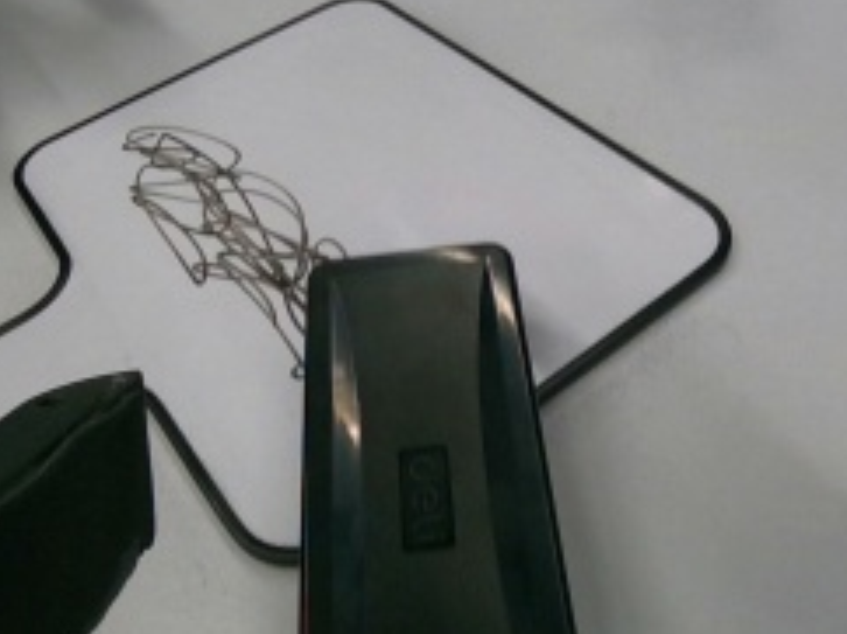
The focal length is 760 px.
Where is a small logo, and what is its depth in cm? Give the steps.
Position in the image: (425, 460)
Edges: (423, 450), (430, 548)
Apparent size = √((430 - 423)² + (548 - 450)²) = 98 px
True size ≈ 1.9 cm
Depth = focal length · true size / apparent size = 760 · 1.9 / 98 = 14.7 cm
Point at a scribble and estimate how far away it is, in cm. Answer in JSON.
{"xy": [222, 211], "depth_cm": 24.7}
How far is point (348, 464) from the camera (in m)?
0.153
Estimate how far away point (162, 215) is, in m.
0.250
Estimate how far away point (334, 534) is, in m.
0.145
